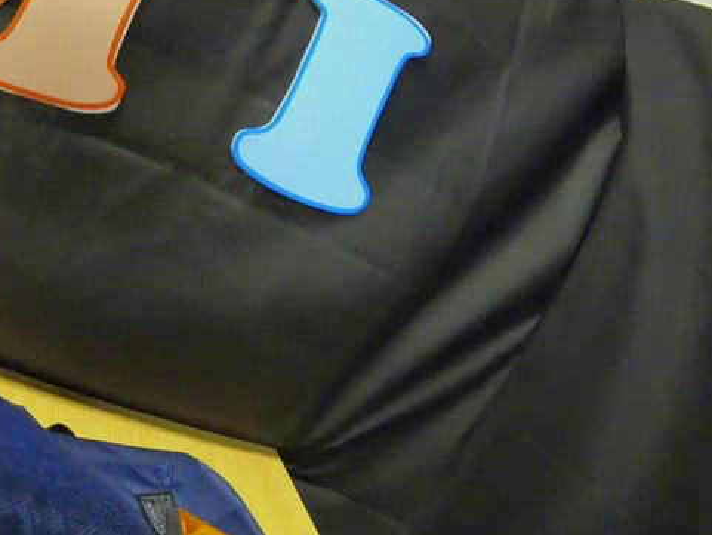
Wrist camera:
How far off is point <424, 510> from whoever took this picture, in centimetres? 74.2 centimetres, roughly.
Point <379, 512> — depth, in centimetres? 72.0 centimetres or so.
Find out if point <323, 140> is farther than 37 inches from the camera no
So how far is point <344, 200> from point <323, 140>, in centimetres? roughly 7.8 centimetres
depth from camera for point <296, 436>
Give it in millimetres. I'd say 607 millimetres.
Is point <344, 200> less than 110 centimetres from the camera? yes
